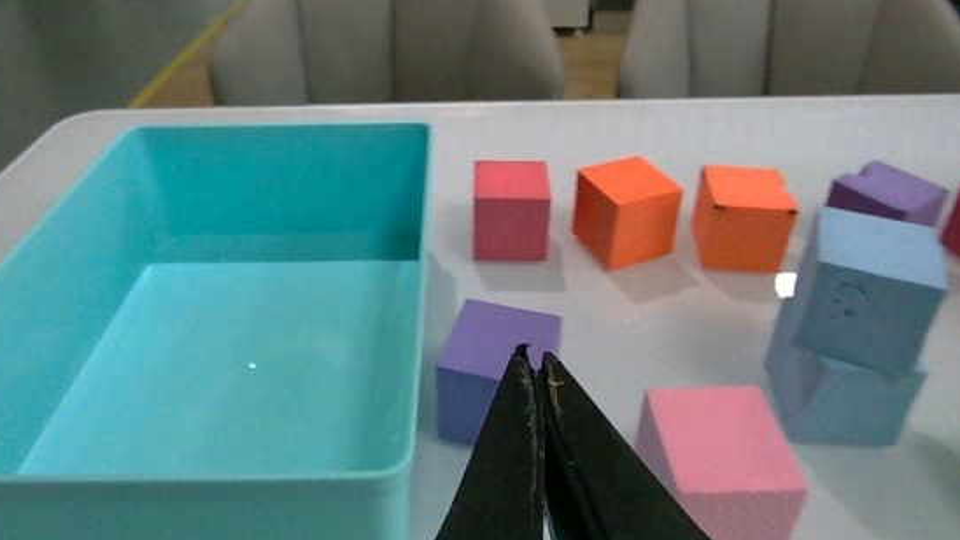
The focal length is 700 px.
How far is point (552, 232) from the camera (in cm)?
59.6
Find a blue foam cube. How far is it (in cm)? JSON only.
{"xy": [869, 288], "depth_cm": 35.0}
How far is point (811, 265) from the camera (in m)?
0.372
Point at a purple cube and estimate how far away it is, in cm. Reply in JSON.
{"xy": [489, 332], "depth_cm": 39.2}
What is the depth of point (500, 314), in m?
0.404
